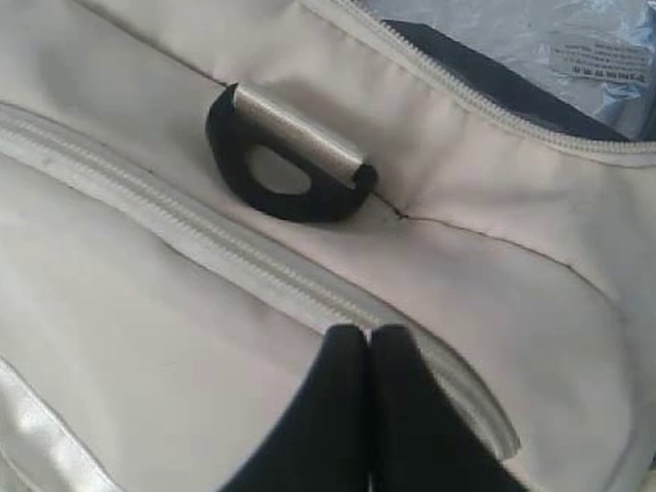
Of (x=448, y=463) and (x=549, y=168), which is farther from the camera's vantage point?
(x=549, y=168)

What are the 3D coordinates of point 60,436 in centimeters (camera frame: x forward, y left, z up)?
(30.0, 10.1, -7.1)

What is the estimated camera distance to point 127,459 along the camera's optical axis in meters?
0.288

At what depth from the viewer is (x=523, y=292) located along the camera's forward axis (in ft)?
0.607

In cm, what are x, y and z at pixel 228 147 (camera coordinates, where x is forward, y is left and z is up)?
(19.4, 2.6, 2.5)

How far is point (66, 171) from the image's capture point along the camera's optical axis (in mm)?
179

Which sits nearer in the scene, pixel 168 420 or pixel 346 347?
pixel 346 347

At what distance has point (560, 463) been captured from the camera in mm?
199

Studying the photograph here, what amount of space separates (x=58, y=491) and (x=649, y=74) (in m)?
0.330

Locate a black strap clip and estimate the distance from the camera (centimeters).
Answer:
(285, 153), 19.7 centimeters

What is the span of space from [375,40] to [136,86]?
6.4 centimetres

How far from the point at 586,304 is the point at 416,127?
6.4 cm

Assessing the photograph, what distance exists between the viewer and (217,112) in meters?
0.197

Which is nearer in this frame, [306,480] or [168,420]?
[306,480]

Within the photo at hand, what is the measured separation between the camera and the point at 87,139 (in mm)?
182

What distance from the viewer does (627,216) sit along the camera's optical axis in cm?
20.1

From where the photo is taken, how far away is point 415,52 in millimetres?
199
